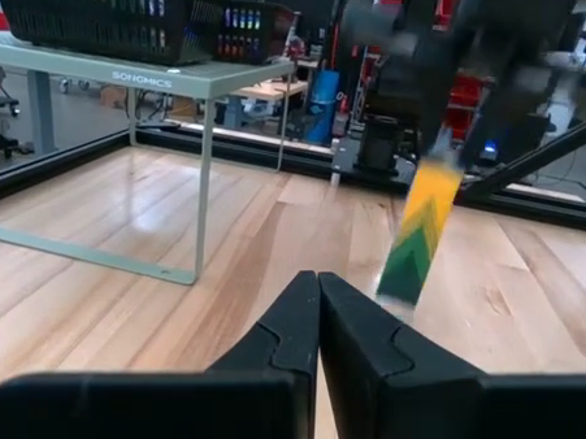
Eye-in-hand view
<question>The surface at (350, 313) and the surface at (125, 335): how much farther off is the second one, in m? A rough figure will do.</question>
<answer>approx. 0.18 m</answer>
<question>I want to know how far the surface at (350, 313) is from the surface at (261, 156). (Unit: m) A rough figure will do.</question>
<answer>approx. 0.55 m</answer>
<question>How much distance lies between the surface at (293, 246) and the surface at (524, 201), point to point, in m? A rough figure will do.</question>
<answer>approx. 0.37 m</answer>
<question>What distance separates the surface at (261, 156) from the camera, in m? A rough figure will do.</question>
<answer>approx. 0.62 m</answer>
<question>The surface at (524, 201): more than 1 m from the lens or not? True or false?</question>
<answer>false</answer>
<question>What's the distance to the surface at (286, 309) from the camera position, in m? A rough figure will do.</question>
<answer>approx. 0.08 m</answer>
